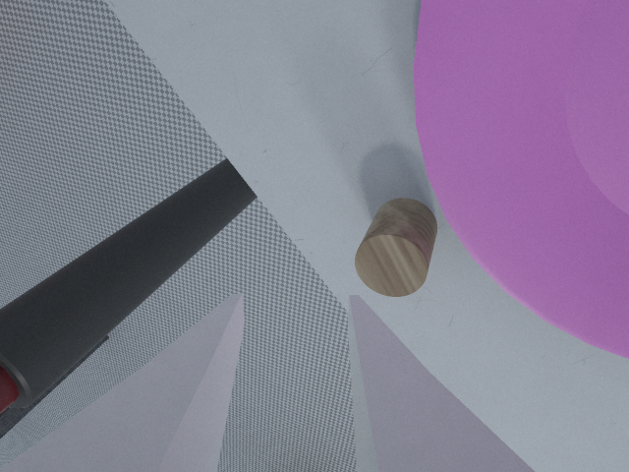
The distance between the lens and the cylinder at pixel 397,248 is 17.4 centimetres.
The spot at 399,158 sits 19.3 centimetres from the camera.
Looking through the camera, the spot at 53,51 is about 126.9 centimetres away.
